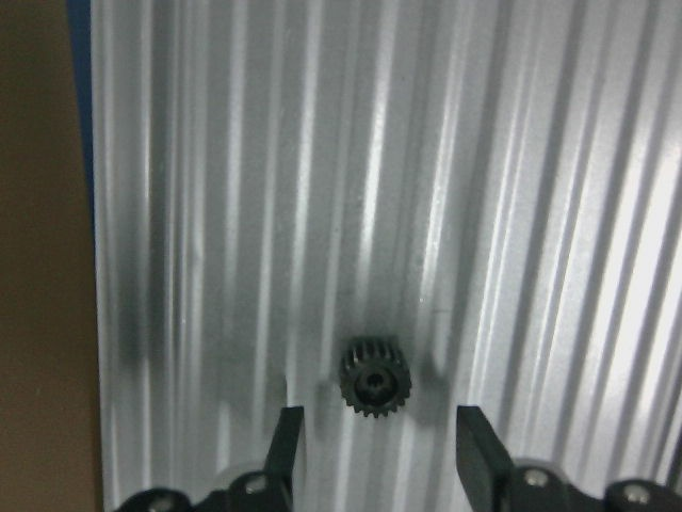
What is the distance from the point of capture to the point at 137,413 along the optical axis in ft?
0.522

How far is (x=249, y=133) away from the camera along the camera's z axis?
14.0 centimetres

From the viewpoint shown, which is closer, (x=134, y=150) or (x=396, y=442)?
(x=134, y=150)

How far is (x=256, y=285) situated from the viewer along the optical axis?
0.491ft

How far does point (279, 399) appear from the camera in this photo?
159 millimetres

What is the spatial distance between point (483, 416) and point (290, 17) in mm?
125

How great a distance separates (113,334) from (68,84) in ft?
0.241

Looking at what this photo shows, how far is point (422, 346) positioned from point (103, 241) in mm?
101

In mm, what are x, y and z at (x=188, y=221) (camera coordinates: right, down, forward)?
(-45, -10, 145)

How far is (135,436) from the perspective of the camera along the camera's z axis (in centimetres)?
16.1

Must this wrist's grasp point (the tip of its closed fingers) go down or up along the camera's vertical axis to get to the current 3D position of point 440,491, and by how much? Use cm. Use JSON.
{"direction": "down", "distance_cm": 2.2}

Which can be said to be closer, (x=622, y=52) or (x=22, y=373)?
(x=622, y=52)

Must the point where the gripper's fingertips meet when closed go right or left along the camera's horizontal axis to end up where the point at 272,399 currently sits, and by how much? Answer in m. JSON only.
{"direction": "left", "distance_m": 0.034}

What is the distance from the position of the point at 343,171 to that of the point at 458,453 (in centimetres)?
9.4

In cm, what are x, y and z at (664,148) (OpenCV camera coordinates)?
(9.2, -3.1, 14.2)

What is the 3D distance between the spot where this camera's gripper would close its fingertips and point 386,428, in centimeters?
0.3

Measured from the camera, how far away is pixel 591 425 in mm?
162

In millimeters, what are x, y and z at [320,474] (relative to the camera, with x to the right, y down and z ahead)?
(-8, 73, 165)

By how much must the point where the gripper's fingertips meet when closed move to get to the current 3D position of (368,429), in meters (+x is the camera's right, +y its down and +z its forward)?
(-0.004, -0.001, 0.001)

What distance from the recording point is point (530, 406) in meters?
0.160

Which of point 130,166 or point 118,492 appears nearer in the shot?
point 130,166

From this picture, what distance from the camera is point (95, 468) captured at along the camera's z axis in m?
0.164

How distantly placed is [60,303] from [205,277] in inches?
1.80

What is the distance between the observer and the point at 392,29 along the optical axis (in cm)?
13.4

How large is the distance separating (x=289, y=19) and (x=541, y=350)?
0.123 meters
